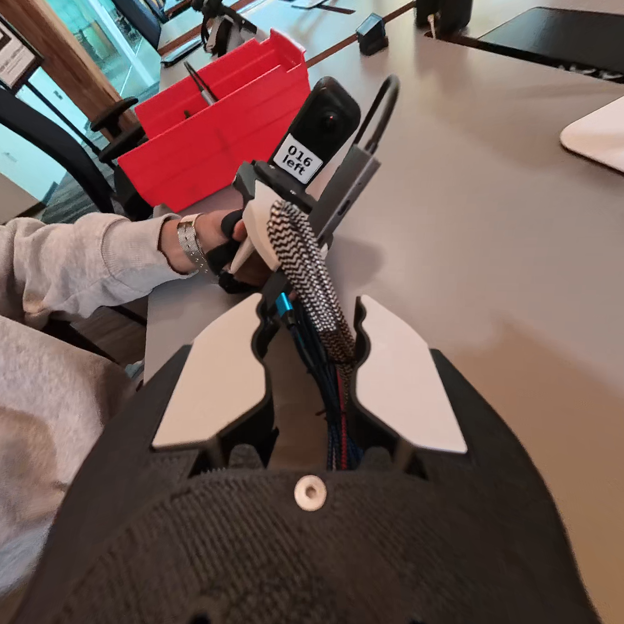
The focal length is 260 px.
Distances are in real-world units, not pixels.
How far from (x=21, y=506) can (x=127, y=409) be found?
25.7 cm

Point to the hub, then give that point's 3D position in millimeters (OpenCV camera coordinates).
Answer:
(351, 182), at (19, -62, 125)

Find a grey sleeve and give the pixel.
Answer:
(84, 253)

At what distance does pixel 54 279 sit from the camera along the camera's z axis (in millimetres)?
297

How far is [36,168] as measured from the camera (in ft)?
10.518

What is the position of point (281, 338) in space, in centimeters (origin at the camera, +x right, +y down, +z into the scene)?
(-2.8, 2.5, 24.8)

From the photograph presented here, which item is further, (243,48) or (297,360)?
(243,48)

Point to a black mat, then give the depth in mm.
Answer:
(557,33), 349 mm

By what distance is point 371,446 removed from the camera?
7.3cm

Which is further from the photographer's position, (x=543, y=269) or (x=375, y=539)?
(x=543, y=269)

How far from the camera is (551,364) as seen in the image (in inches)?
6.70

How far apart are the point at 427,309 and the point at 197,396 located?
19.3cm

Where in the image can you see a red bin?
(219, 135)

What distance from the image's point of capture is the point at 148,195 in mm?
392

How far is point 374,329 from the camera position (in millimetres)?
103

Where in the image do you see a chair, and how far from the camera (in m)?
(50, 152), 0.797 m

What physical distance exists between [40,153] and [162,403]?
521.8 centimetres

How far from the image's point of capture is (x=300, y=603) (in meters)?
0.038

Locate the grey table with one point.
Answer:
(473, 236)

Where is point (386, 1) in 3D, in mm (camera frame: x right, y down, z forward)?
(180, -750, 632)

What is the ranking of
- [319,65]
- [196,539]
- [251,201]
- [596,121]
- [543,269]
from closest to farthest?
[196,539]
[251,201]
[543,269]
[596,121]
[319,65]

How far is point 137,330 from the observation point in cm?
145.3

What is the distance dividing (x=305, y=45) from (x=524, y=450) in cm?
94.2
